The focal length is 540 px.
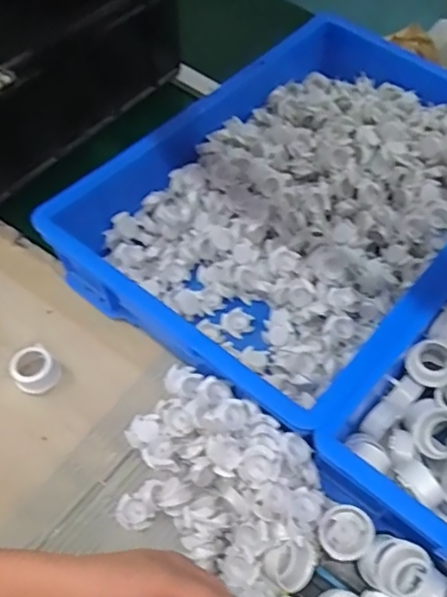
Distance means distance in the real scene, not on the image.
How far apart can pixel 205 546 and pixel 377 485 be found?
18.7 cm

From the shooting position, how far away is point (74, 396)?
66.3cm

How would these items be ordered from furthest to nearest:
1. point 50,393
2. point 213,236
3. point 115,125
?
point 115,125, point 213,236, point 50,393

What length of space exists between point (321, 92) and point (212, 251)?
0.30m

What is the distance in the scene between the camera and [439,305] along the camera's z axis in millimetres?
590

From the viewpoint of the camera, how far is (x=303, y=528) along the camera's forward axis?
50.9cm

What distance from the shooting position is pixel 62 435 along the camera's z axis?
62.9 cm

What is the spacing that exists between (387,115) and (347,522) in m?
0.57

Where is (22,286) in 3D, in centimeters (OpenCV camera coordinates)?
(-26.7, -1.3, 75.4)

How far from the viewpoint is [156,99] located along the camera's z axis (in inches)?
39.29

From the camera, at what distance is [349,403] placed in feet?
1.70

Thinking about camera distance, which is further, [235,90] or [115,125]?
[115,125]

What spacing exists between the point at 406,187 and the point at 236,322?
303 mm

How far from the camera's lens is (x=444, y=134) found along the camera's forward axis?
75.9 cm

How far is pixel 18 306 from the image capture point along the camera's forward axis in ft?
2.42

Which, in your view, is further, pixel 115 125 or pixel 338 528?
pixel 115 125

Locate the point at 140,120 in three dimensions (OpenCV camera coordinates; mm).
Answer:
(-140, -300, 981)

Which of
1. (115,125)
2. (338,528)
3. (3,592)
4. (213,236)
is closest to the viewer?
(3,592)

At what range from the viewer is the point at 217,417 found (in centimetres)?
55.0

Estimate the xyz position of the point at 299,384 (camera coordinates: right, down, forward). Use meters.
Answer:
(0.086, 0.099, 0.602)

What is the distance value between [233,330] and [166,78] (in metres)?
0.52

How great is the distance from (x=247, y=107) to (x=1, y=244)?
0.40 meters

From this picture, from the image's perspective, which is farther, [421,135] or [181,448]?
[421,135]
